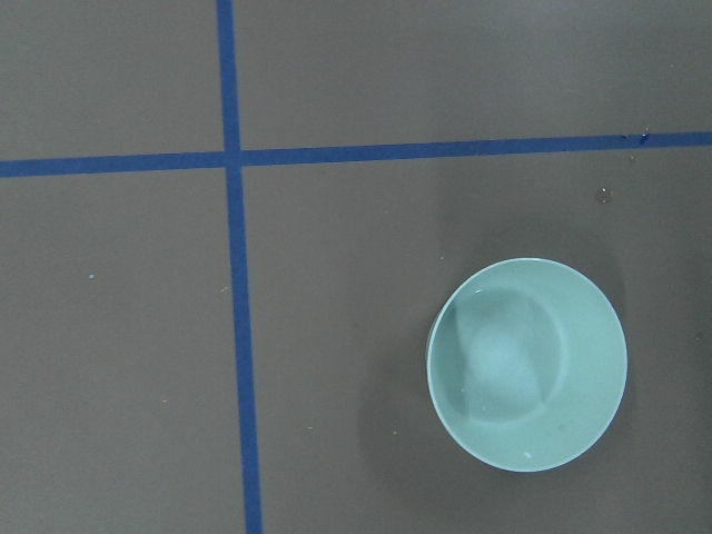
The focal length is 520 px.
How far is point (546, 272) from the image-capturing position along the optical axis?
1.041 feet

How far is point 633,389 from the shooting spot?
354 mm

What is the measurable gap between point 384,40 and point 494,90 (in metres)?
0.081

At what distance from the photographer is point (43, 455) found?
0.997 feet

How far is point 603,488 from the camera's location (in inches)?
13.69

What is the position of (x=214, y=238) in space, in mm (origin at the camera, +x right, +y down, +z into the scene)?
(-88, -19, 322)

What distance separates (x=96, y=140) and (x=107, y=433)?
17.7 cm

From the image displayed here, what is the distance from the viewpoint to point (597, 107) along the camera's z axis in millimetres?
359

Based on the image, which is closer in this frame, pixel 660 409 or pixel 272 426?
pixel 272 426

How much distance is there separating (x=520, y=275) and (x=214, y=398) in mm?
207

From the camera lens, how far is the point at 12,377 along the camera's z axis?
304 millimetres

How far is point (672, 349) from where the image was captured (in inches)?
14.10

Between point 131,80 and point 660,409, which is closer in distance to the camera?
point 131,80

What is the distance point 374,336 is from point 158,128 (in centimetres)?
18.8

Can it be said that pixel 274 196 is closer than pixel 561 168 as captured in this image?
Yes

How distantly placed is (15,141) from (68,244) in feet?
0.228

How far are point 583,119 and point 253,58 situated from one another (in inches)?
8.93

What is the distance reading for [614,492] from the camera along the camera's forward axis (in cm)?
34.9

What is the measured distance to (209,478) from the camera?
12.42 inches

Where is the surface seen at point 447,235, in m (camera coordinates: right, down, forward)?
(0.061, -0.022, 0.341)

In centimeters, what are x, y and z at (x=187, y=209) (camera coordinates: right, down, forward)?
(-10.5, -3.7, 32.0)
